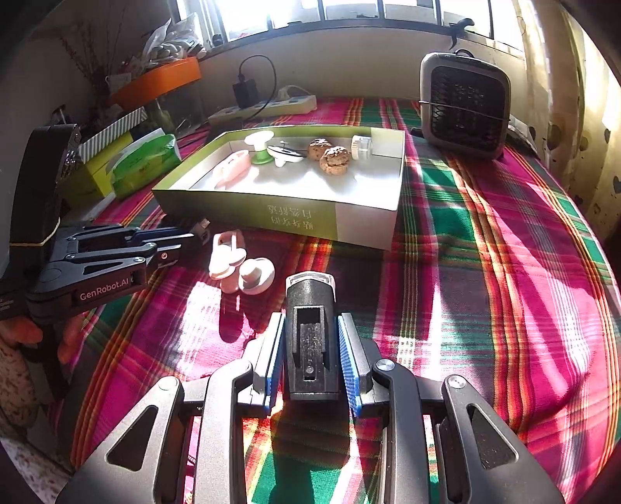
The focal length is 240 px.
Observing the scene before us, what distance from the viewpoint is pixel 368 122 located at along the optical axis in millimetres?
341

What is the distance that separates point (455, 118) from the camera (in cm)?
20.9

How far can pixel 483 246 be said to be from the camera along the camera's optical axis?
14.9 centimetres

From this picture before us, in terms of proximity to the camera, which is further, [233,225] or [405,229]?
[233,225]

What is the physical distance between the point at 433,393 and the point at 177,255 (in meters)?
0.178

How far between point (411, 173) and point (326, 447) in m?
0.246

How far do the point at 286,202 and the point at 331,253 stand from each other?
0.154 feet

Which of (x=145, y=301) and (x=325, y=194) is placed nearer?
(x=145, y=301)

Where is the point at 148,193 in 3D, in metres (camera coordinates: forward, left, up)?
(0.301, 0.249, 0.104)

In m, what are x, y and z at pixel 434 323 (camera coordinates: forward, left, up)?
(0.121, -0.073, -0.037)

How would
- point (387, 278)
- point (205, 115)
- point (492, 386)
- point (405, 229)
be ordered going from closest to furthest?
point (492, 386)
point (387, 278)
point (405, 229)
point (205, 115)

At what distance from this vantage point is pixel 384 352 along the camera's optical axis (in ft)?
0.383

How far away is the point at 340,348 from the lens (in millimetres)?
100

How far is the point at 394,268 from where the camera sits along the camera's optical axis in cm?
15.1

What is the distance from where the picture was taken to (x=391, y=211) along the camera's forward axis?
13.7 centimetres

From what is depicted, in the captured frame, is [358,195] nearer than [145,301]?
No

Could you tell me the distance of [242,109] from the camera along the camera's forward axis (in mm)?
453

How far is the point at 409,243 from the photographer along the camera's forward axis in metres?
0.161

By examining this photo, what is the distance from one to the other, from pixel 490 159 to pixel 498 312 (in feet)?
0.741

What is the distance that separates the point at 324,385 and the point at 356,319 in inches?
1.99

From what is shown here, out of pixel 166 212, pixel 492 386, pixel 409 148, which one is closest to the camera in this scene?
pixel 492 386

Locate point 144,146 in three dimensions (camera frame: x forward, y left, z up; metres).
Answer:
(0.307, 0.284, 0.197)

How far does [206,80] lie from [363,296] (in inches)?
28.81
